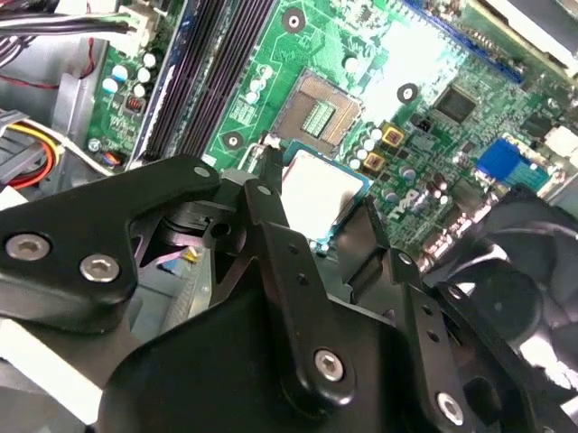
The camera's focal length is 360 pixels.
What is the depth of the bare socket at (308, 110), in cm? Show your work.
Real size ≈ 4.0 cm
Opposite edges: (288, 99), (346, 133)
Apparent size = sqrt((346 - 288)^2 + (133 - 99)^2) = 67 px
Depth = focal length * real size / apparent size = 360 * 4.0 / 67 = 21.5 cm
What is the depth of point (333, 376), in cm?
6.2
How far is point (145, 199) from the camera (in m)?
0.085
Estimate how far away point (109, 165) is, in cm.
22.2
